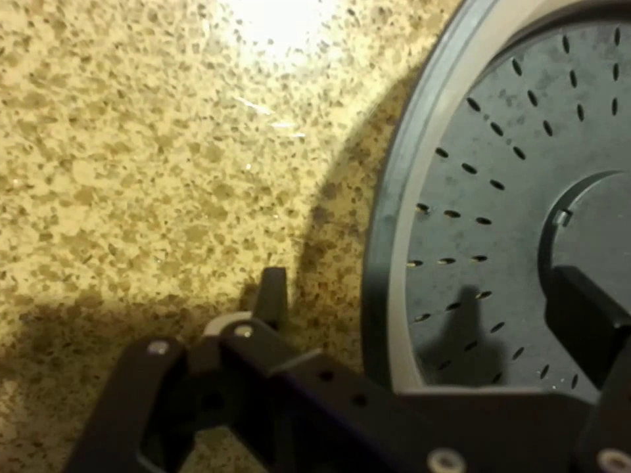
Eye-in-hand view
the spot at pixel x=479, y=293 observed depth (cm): 20.0
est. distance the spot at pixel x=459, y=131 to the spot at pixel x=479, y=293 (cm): 6.8
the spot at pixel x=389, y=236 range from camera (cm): 14.2
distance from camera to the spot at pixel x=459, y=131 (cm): 18.0
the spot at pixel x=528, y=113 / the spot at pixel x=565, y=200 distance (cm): 4.2
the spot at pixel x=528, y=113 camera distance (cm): 18.9
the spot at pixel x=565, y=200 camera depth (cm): 20.2
